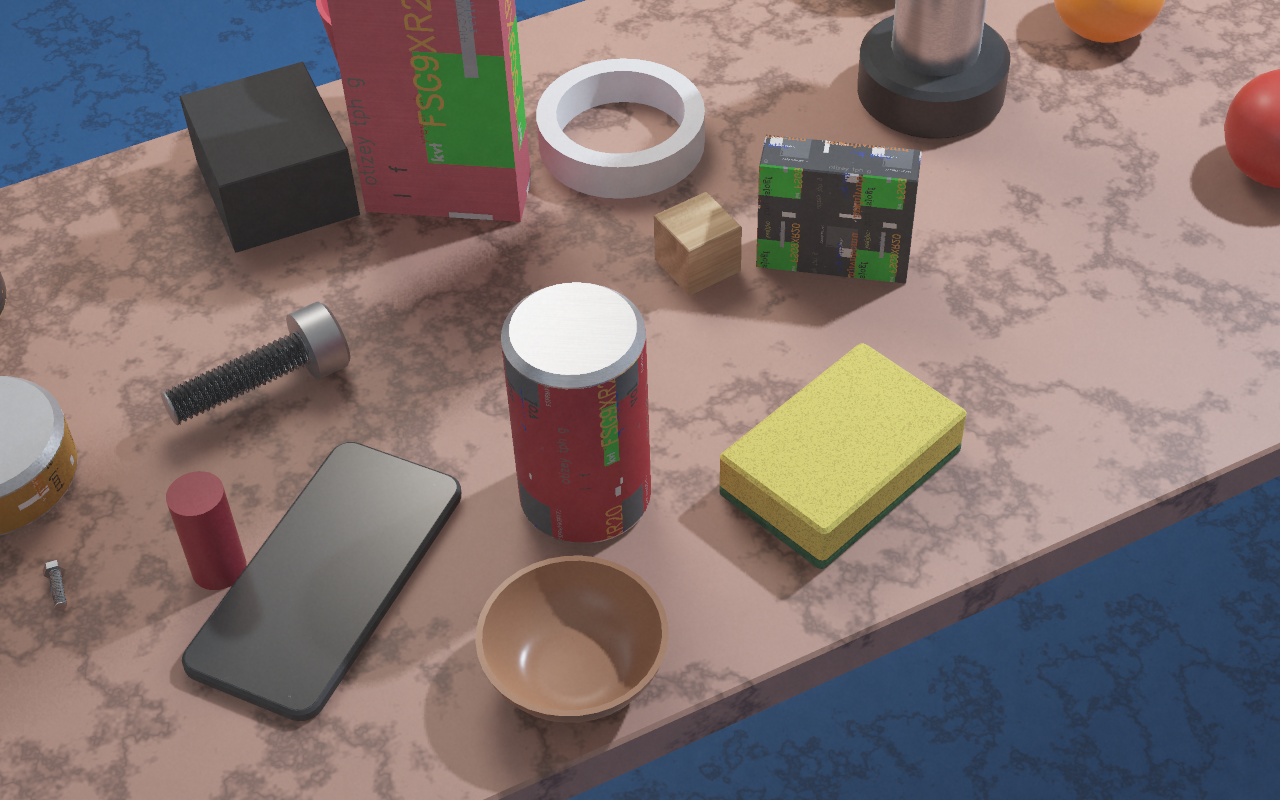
**Guess how far the cylinder at (206, 529) is from the lens. I need it in inches. Leave out the unit.**
33.9

**Guess how far the phone at (322, 581) is from the lens. I need it in inches. Leave out the unit.**
34.9

**For this image, determine the depth of the can at (579, 410). I need it in inches. Leave out the unit.**
32.6

**Compute the depth of the bowl at (572, 638) in camera coordinates. I need it in inches. Leave out the unit.**
34.1

**Range to the surface at (734, 178) (inches)? Leave out the unit.**
42.7

